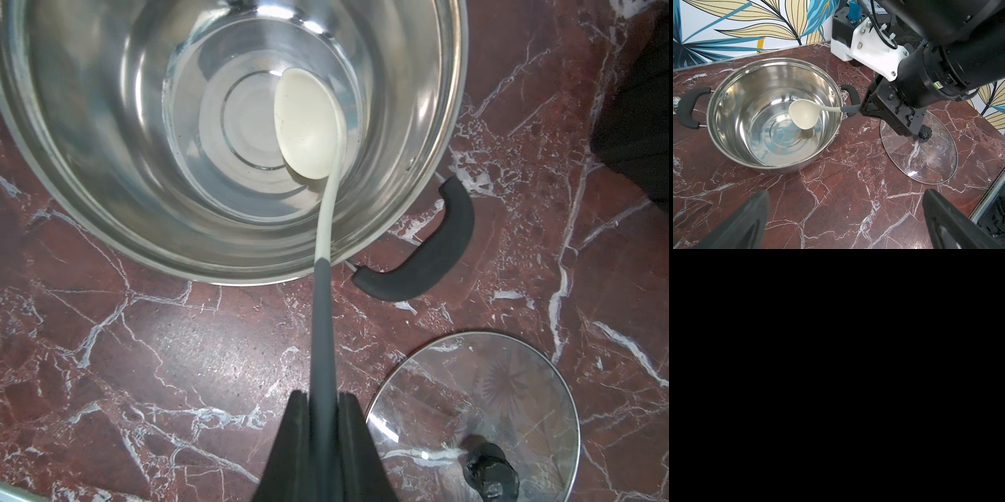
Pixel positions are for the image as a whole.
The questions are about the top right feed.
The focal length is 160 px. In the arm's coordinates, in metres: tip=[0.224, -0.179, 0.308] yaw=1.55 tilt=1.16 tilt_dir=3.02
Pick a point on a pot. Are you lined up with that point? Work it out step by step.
Pot: at (770, 101)
Going straight down, the gripper lands at: (812, 229)
Gap right in the picture ≈ -0.144 m
Gap up in the picture ≈ 0.258 m
Picture right, in the arm's axes = (cos(yaw), sin(yaw)) = (cos(1.55), sin(1.55)) = (0.021, 1.000)
Picture up, in the arm's axes = (-sin(yaw), cos(yaw)) = (-1.000, 0.021)
Move = gap right * picture right + gap up * picture up = -0.144 * (0.021, 1.000) + 0.258 * (-1.000, 0.021) = (-0.261, -0.139) m
New position = tip + move = (0.224, -0.179) + (-0.261, -0.139) = (-0.037, -0.318) m
Length of the move = sqrt((-0.261)^2 + (-0.139)^2) = 0.296 m
Lined up (within 0.02 m)? 0.296 >= 0.02, so no
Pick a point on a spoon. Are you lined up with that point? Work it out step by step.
Spoon: at (803, 117)
Going straight down, the gripper lands at: (812, 229)
Gap right in the picture ≈ -0.053 m
Gap up in the picture ≈ 0.211 m
Picture right, in the arm's axes = (cos(yaw), sin(yaw)) = (cos(1.55), sin(1.55)) = (0.021, 1.000)
Picture up, in the arm's axes = (-sin(yaw), cos(yaw)) = (-1.000, 0.021)
Move = gap right * picture right + gap up * picture up = -0.053 * (0.021, 1.000) + 0.211 * (-1.000, 0.021) = (-0.212, -0.049) m
New position = tip + move = (0.224, -0.179) + (-0.212, -0.049) = (0.012, -0.228) m
Length of the move = sqrt((-0.212)^2 + (-0.049)^2) = 0.218 m
Lined up (within 0.02 m)? 0.218 >= 0.02, so no
